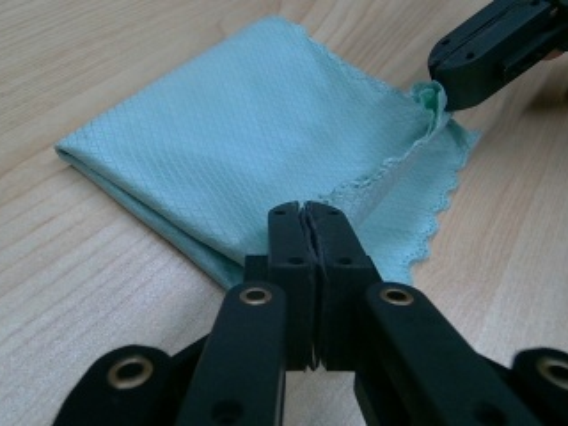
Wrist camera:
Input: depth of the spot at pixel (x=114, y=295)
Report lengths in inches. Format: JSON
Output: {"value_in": 4.5}
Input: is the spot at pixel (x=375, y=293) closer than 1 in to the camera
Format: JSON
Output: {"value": false}
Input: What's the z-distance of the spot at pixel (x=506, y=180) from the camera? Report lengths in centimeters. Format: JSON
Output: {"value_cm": 17.3}
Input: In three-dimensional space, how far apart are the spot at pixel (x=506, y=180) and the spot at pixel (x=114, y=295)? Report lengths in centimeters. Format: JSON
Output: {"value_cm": 16.4}
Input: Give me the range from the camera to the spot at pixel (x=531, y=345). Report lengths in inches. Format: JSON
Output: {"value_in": 5.1}
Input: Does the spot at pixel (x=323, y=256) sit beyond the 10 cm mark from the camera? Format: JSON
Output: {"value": false}
